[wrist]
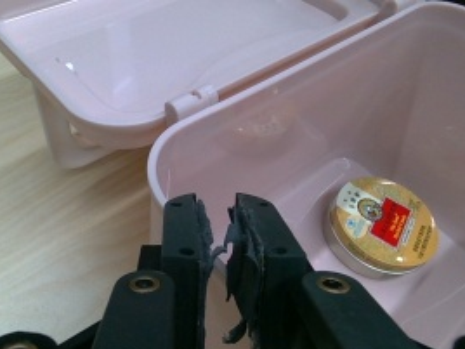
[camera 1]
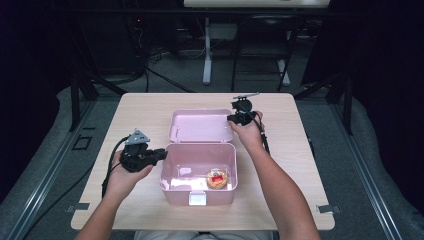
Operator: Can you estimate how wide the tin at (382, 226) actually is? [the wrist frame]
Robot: 2.7 inches
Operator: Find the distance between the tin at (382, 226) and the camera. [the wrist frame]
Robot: 9.6 inches
